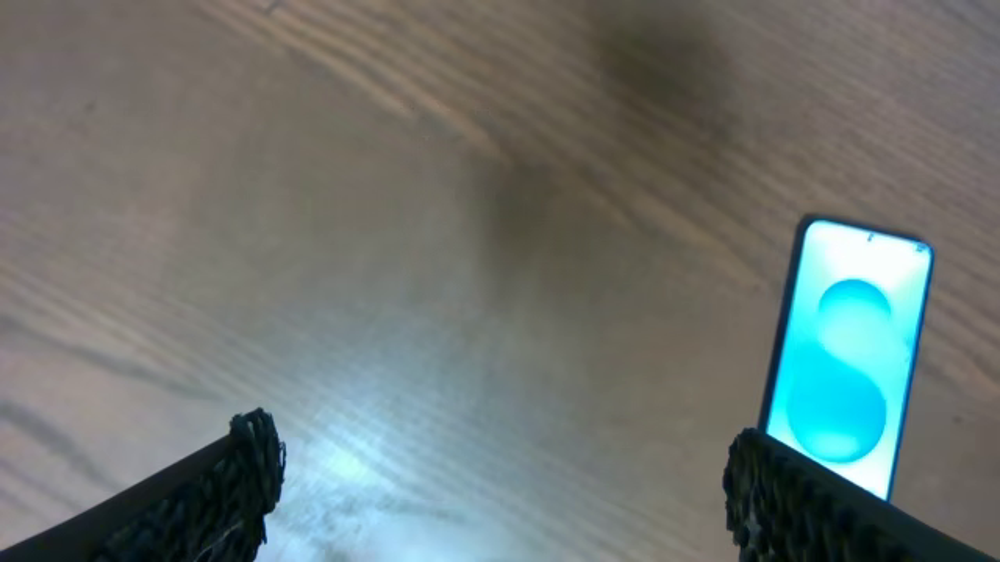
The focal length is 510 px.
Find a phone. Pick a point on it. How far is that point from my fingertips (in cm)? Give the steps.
Where the fingertips would meet: at (498, 461), depth ~ 9.5 cm
Phone: at (863, 266), depth ~ 27.9 cm
Forward = object depth - fingertip depth = 27.9 - 9.5 = 18.4 cm
Right of the fingertips ~ 20.1 cm
Down from the fingertips ~ -4.2 cm
Straight-line distance = sqrt(forward**2 + right**2 + down**2) = sqrt(18.4**2 + 20.1**2 + (-4.2)**2) = 27.6 cm
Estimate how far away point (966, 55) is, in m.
0.29
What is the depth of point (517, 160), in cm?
28.2
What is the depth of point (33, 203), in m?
0.27
